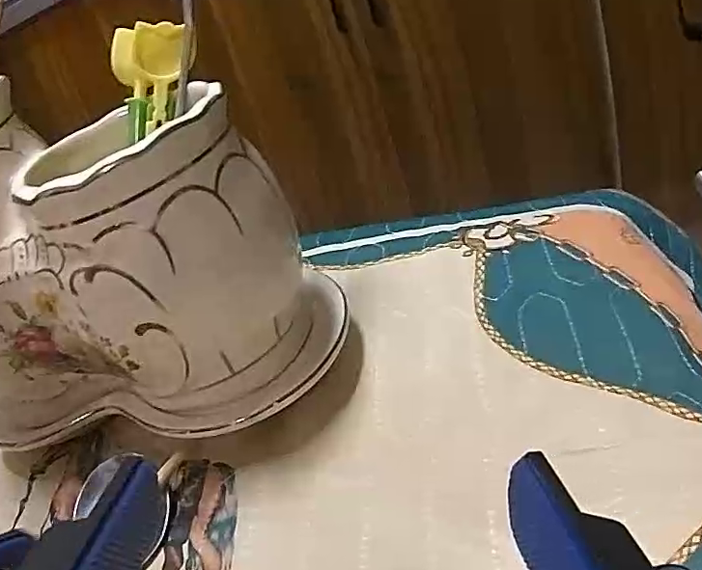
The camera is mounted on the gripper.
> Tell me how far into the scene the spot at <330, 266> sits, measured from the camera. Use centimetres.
29.4 centimetres.
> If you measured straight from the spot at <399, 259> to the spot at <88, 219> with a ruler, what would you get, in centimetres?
My estimate is 15.7 centimetres.
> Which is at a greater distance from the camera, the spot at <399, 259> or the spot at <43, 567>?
The spot at <399, 259>, I'd say.
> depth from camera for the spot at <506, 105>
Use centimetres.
Somewhere near 100.3 centimetres.
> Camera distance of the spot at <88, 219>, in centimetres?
About 16.2 centimetres from the camera.
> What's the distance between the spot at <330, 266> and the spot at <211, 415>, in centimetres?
About 11.4 centimetres, straight-line.
